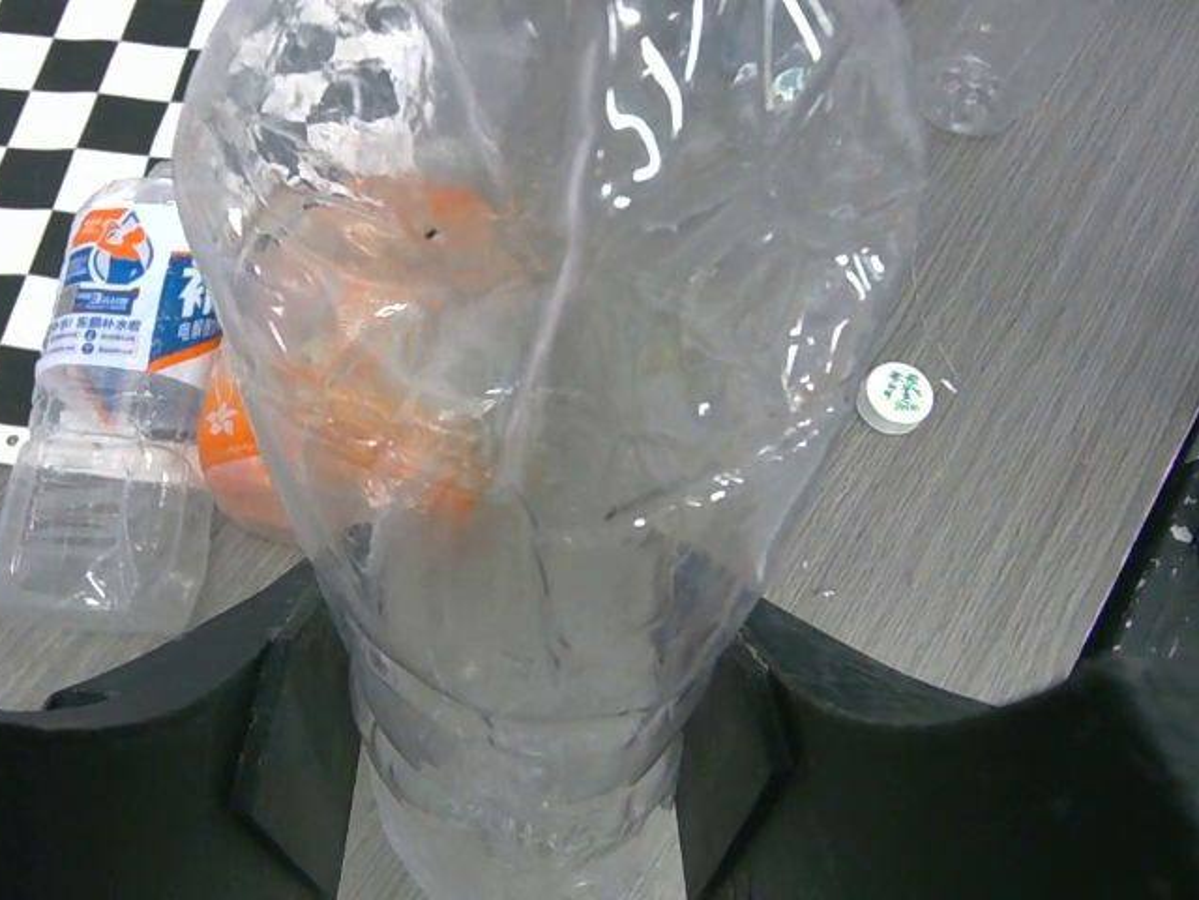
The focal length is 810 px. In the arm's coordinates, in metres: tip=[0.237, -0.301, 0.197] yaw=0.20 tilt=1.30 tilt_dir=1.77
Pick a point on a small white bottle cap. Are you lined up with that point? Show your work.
Small white bottle cap: at (898, 392)
Spot straight below the gripper: (517, 692)
Gap right in the picture ~ 0.165 m
Gap up in the picture ~ 0.124 m
Picture right, in the arm's axes = (cos(yaw), sin(yaw)) = (cos(0.20), sin(0.20)) = (0.980, 0.199)
Picture up, in the arm's axes = (-sin(yaw), cos(yaw)) = (-0.199, 0.980)
Move = gap right * picture right + gap up * picture up = 0.165 * (0.980, 0.199) + 0.124 * (-0.199, 0.980) = (0.137, 0.154) m
Goal = tip + move = (0.237, -0.301) + (0.137, 0.154) = (0.374, -0.147) m
Distance to move = sqrt(0.137**2 + 0.154**2) = 0.206 m
Lined up (within 0.02 m)? 0.206 >= 0.02, so no
